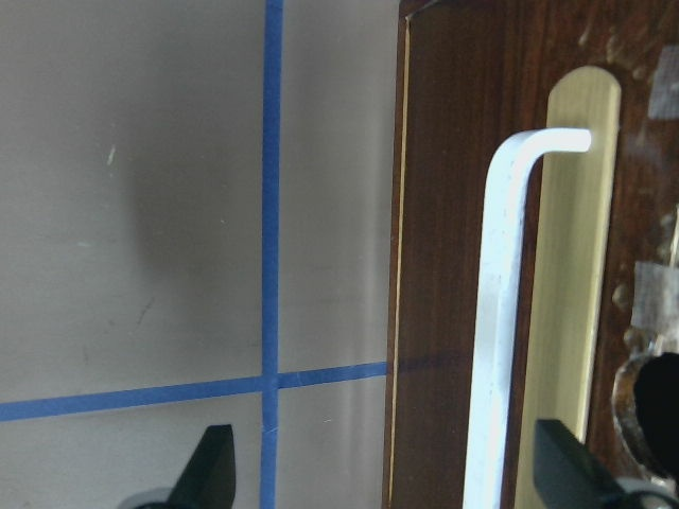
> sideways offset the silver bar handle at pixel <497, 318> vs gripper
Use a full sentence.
For the fingers to line up with the silver bar handle at pixel <497, 318>, the hand should shift 1.5 inches to the right.
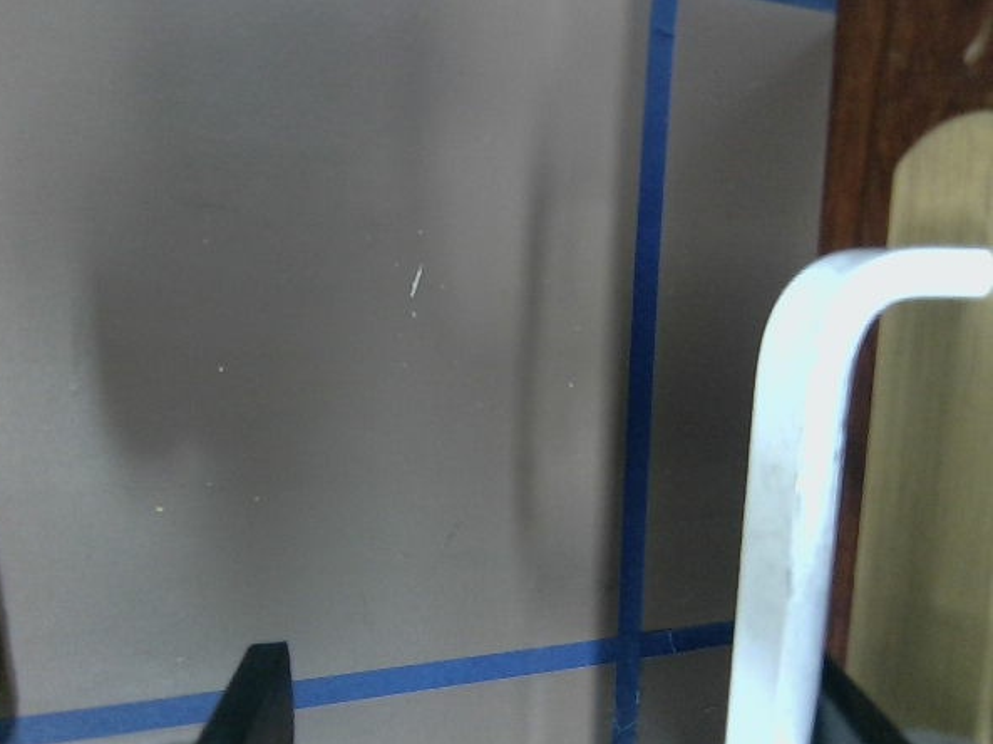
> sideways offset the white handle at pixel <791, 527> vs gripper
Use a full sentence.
For the fingers to line up with the white handle at pixel <791, 527>, the hand should shift 1.8 inches to the right.
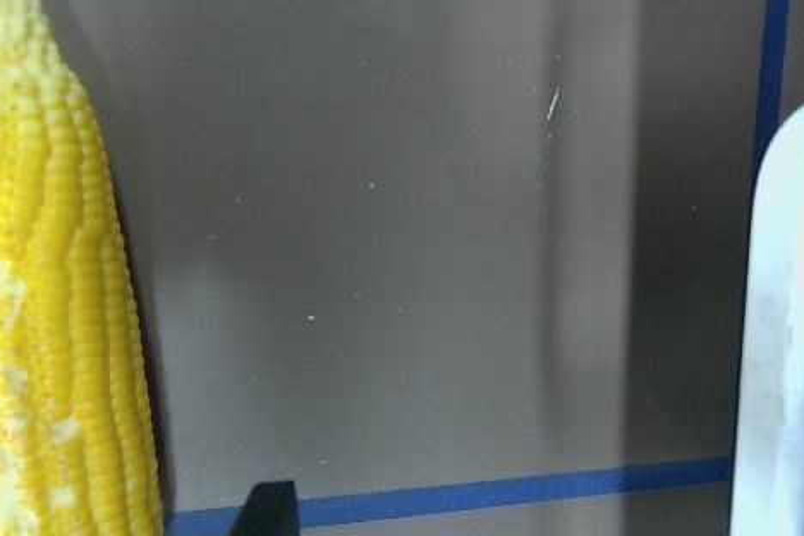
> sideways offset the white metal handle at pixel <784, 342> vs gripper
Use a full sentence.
For the fingers to line up with the white metal handle at pixel <784, 342>, the hand should shift 1.4 inches to the right.
